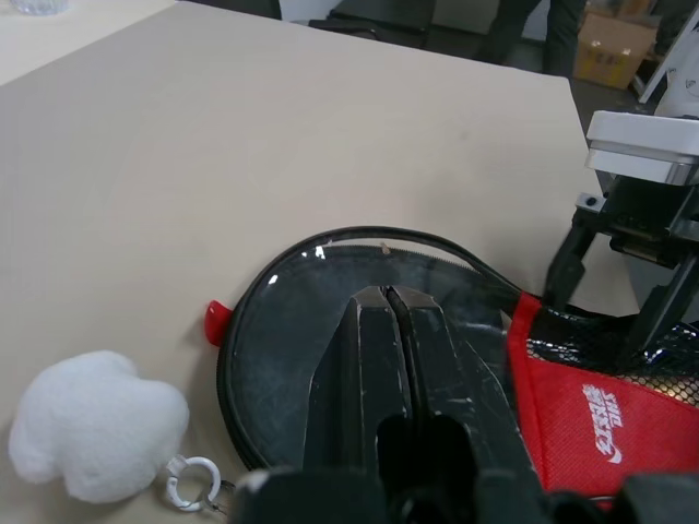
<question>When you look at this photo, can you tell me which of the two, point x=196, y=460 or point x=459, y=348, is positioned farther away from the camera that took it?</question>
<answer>Point x=196, y=460.</answer>
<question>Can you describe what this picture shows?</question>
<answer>A robot's dark gripper is over a pale table with a black and red bag, next to a fluffy white ball with a ring, while another robot gripper reaches in from the right.</answer>
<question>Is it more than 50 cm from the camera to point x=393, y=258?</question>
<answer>No.</answer>
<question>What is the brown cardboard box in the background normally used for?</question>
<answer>Storing or shipping things</answer>
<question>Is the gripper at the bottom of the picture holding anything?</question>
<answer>No, its jaws look closed with nothing visible between them.</answer>
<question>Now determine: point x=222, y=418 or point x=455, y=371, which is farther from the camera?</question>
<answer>Point x=222, y=418.</answer>
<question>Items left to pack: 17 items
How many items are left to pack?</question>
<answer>There are 17 items left to pack.</answer>
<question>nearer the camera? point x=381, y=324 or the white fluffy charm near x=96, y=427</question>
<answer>Point x=381, y=324.</answer>
